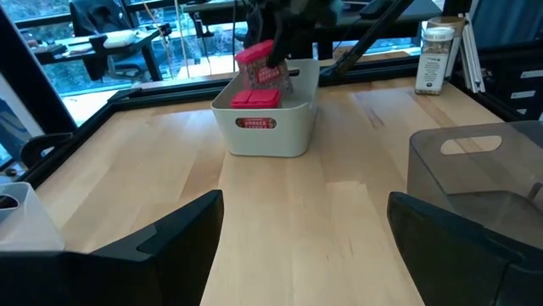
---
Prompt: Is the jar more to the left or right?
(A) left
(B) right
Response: B

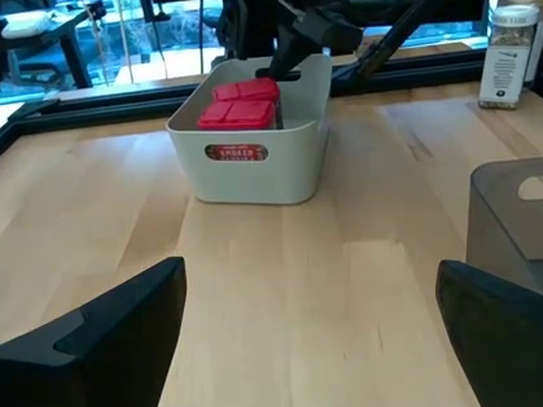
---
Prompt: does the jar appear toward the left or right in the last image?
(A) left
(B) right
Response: B

